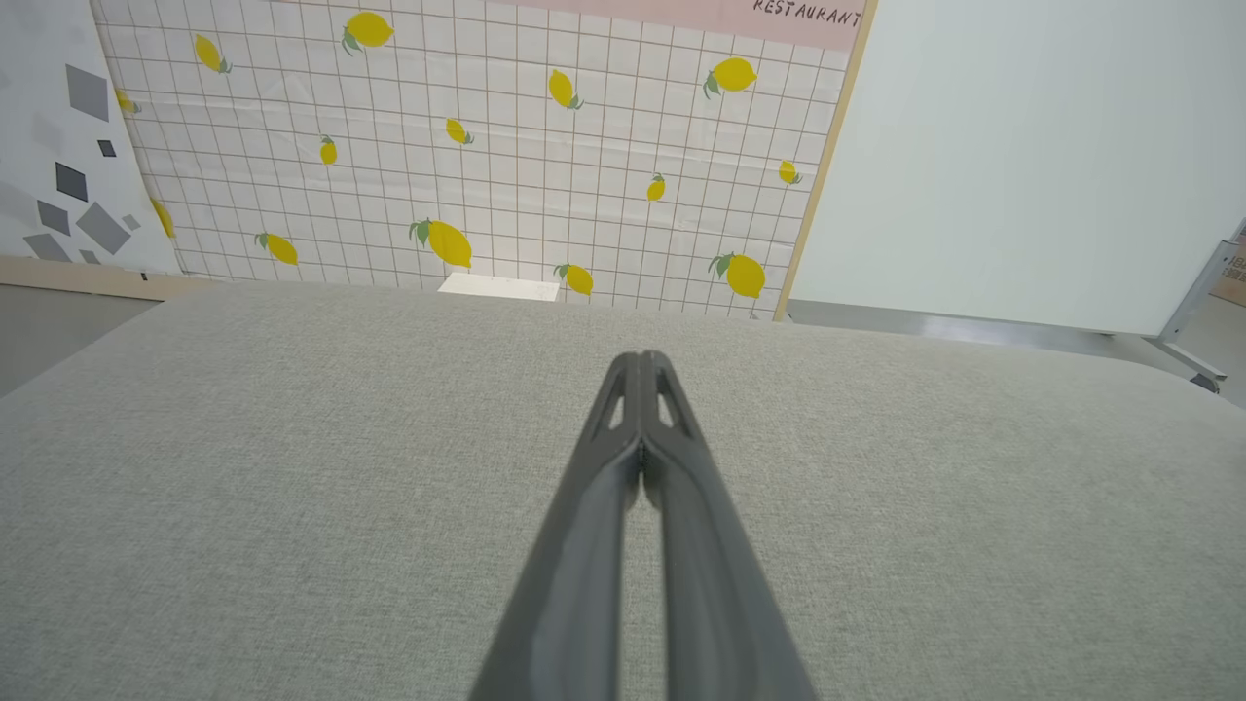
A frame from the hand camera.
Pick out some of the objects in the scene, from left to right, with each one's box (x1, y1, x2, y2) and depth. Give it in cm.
- lemon print grid backdrop: [92, 0, 848, 318], 82.8 cm
- white board: [438, 272, 559, 302], 91.1 cm
- white board: [791, 0, 1246, 335], 96.6 cm

